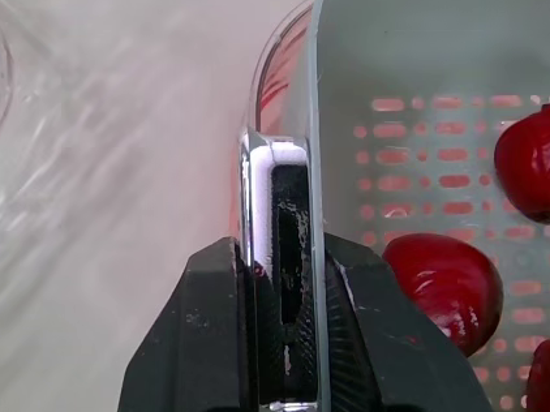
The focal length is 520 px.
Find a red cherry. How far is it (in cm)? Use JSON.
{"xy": [443, 274], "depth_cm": 12.8}
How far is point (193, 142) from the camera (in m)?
0.200
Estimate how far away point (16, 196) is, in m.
0.187
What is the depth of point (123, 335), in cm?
18.8
